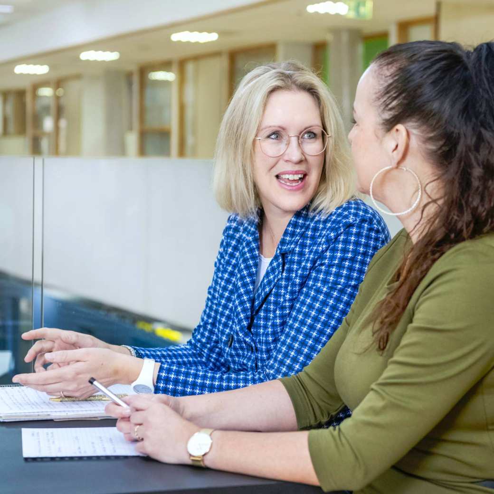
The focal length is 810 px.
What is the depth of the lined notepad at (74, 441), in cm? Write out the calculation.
Opposite edges: (22, 446), (135, 445)
Actual size across the line of sight ≈ 16.6 cm
Size in pixels = sqrt((135 - 22)^2 + (446 - 445)^2) = 113 px
Distance from the camera = focal length * actual size / size in pixels = 810 * 16.6 / 113 = 119.0 cm
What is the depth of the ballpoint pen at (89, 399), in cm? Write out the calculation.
Opposite edges: (49, 399), (126, 396)
Actual size across the line of sight ≈ 13.9 cm
Size in pixels = sqrt((126 - 49)^2 + (399 - 396)^2) = 77 px
Distance from the camera = focal length * actual size / size in pixels = 810 * 13.9 / 77 = 146.2 cm
